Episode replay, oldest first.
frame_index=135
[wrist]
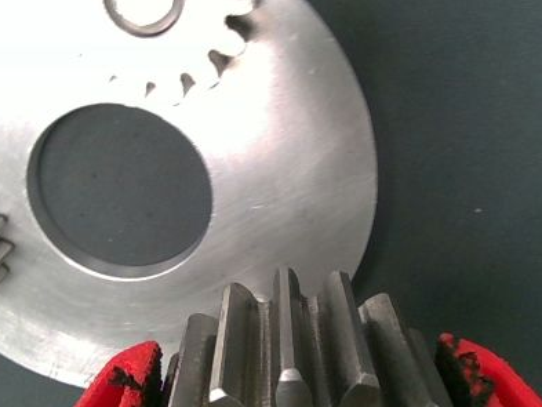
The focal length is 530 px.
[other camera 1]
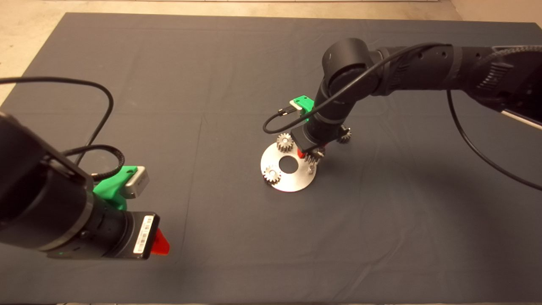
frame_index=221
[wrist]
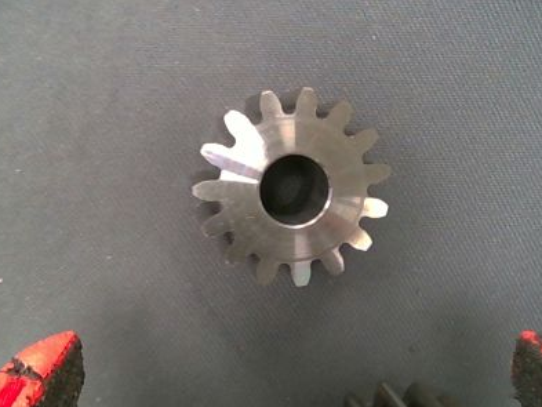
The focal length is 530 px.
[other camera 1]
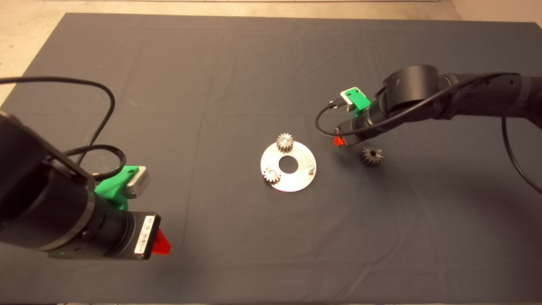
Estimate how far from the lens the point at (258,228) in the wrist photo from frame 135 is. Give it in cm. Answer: I'd say 14.8 centimetres.
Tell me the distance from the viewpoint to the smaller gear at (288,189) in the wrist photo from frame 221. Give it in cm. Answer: It's about 12.5 centimetres away.
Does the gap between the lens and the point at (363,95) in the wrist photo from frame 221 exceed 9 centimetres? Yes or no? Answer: Yes.
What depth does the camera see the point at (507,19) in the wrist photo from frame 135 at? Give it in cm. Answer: Its depth is about 13.4 centimetres.
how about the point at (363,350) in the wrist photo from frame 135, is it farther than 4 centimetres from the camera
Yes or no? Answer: Yes.
